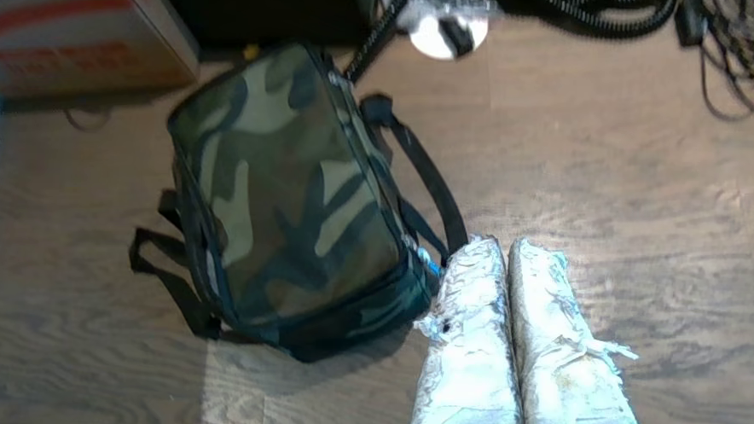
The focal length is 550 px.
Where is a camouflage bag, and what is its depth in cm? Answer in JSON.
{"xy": [301, 253], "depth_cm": 53.3}
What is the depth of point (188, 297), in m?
0.69
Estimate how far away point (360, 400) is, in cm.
64.9
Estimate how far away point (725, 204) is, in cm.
69.0
